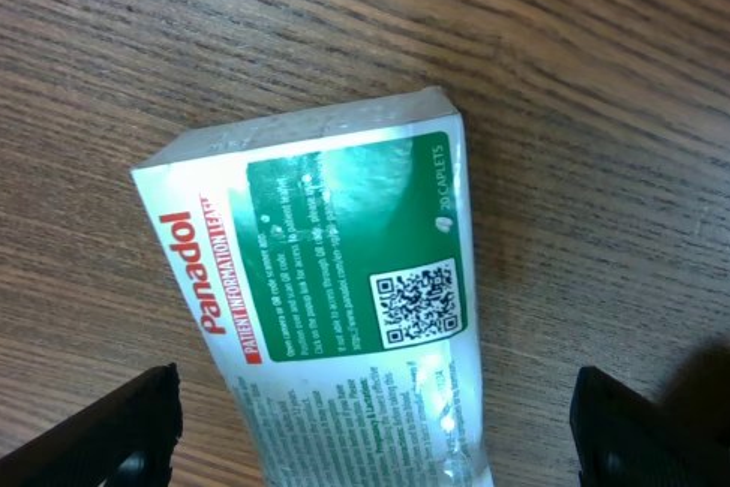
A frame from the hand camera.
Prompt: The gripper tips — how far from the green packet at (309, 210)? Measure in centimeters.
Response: ~4.1 cm

